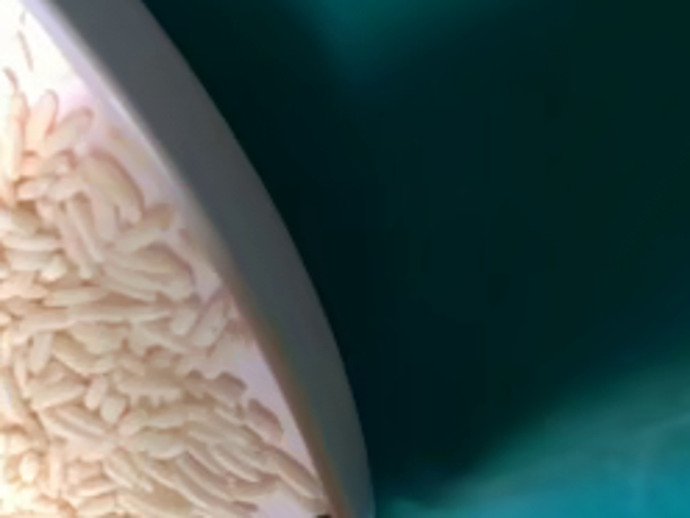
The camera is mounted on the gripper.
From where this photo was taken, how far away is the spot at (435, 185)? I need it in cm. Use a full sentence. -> The camera is separated from the spot at (435, 185) by 8.5cm.
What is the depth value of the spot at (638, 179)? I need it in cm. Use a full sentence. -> In camera coordinates, the spot at (638, 179) has a depth of 7.9cm.
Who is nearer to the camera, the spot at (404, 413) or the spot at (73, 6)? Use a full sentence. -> Of the spot at (404, 413) and the spot at (73, 6), nearest the camera position is the spot at (73, 6).
